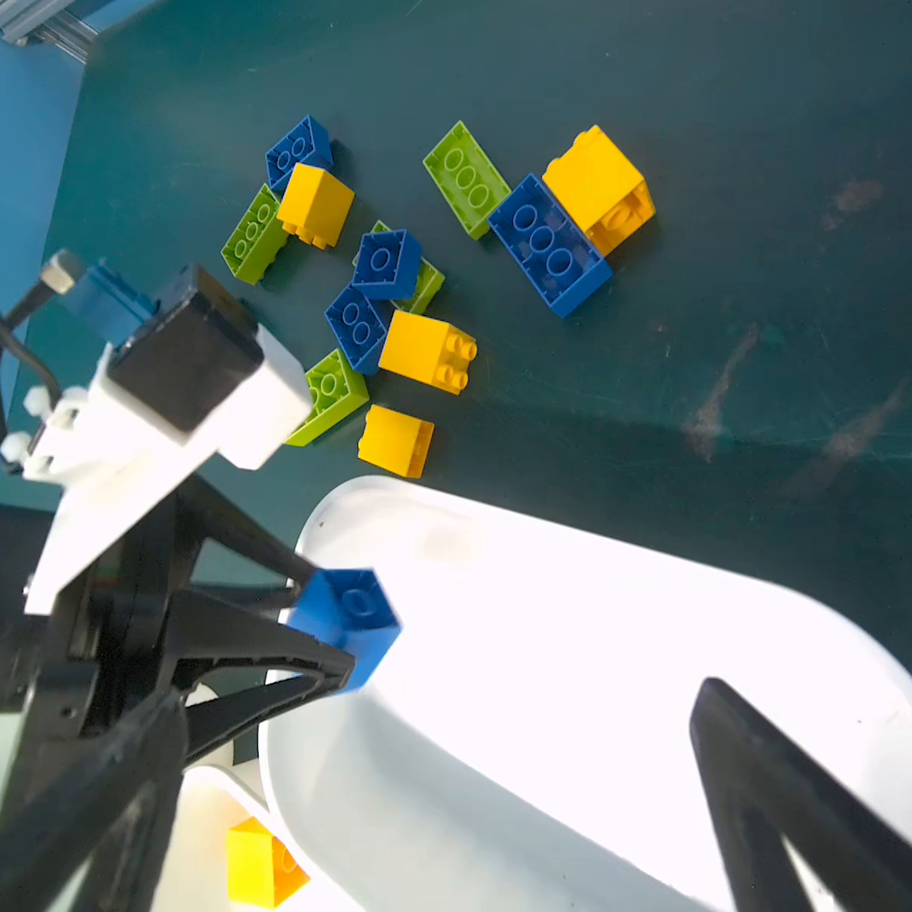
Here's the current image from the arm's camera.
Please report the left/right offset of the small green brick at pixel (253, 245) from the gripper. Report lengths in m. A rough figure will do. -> Left: 0.13 meters.
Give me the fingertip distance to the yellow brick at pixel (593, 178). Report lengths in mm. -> 223 millimeters.
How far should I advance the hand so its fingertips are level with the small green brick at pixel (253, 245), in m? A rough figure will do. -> 0.35 meters.
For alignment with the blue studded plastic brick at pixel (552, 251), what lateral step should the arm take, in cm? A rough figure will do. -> Right: 6 centimeters.
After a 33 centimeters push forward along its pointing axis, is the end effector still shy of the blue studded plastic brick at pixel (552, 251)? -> No.
